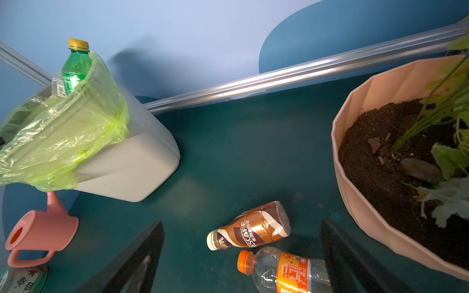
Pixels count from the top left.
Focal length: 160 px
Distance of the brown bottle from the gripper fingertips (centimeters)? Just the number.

21.3

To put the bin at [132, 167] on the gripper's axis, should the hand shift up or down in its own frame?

down

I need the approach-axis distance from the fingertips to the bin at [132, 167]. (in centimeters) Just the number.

25.3

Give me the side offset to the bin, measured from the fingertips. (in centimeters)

left by 23.8

